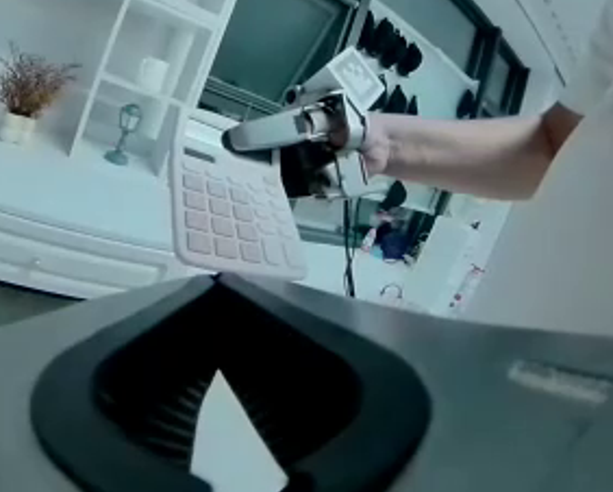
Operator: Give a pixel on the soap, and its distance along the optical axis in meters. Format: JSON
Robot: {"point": null, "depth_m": null}
Operator: depth of pixel (440, 31)
In meters, please. Format: JSON
Robot: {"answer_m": 2.31}
Operator: Where in the image can you see the calculator? Format: JSON
Robot: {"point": [229, 210]}
Operator: Please report the distance between the lens and pixel (392, 288). In meters, please. Format: JSON
Robot: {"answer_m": 2.08}
